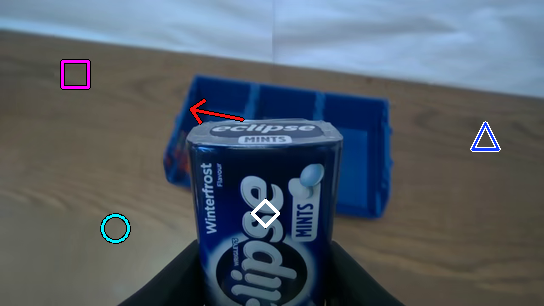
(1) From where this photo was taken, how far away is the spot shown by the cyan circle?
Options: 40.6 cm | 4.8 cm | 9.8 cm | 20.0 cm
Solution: 40.6 cm
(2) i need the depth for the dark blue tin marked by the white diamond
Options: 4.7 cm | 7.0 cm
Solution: 7.0 cm
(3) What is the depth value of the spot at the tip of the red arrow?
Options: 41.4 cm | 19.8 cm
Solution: 41.4 cm
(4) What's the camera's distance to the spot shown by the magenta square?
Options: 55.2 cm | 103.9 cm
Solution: 55.2 cm
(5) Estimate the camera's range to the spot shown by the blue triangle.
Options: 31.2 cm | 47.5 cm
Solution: 47.5 cm
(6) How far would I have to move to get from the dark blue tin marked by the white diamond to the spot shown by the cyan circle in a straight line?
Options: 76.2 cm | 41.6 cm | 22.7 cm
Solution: 41.6 cm
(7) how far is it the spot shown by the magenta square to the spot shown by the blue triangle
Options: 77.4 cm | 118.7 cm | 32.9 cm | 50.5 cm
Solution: 77.4 cm
